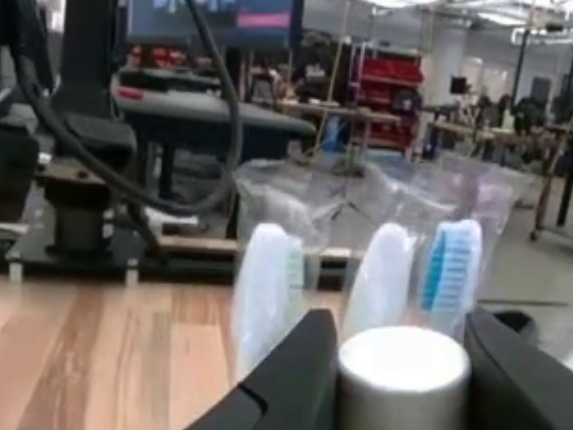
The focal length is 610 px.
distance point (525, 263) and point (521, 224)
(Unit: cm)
110 cm
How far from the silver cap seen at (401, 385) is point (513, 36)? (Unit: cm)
618 cm
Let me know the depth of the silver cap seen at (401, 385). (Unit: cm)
8 cm
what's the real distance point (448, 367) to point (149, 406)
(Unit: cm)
36 cm
